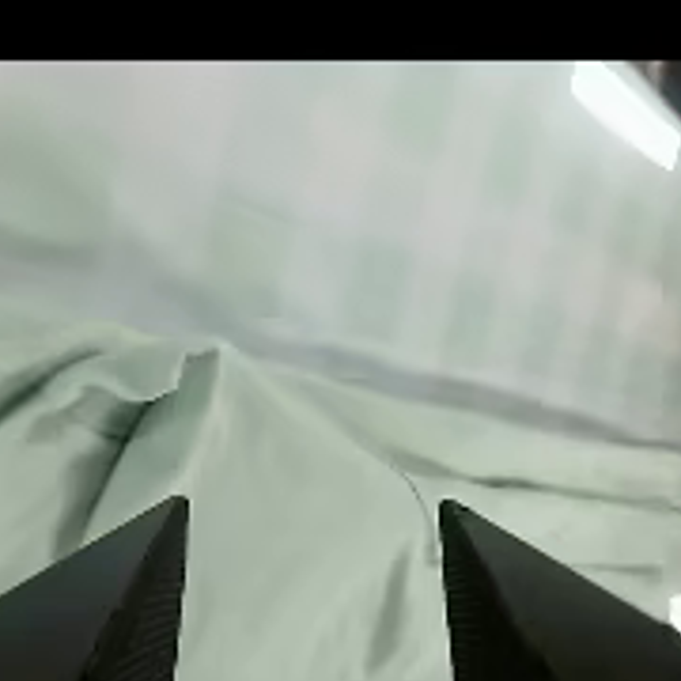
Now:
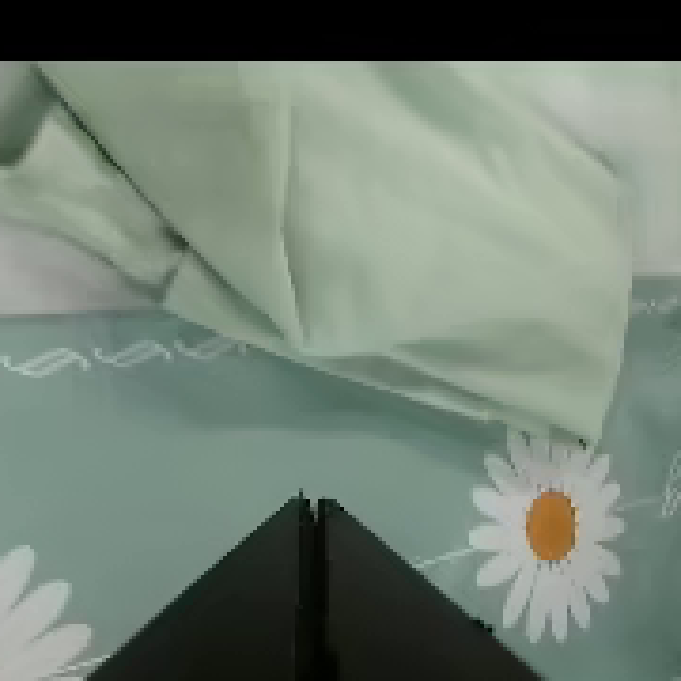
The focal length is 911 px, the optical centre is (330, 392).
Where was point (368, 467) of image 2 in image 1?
out of view
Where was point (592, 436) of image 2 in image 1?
out of view
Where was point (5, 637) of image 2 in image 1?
out of view
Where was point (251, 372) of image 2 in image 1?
out of view
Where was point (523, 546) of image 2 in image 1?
out of view
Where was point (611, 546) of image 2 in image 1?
out of view
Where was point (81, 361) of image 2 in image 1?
out of view
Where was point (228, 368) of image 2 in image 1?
out of view
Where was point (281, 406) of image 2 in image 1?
out of view
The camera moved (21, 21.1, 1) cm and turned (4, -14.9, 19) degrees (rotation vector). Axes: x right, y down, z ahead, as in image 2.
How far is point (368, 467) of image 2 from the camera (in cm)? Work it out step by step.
Same point in image 1: out of view, so can't triangulate
Depth ≈ 41.3 cm
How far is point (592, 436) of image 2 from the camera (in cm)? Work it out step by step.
Same point in image 1: out of view, so can't triangulate
Depth ≈ 49.9 cm
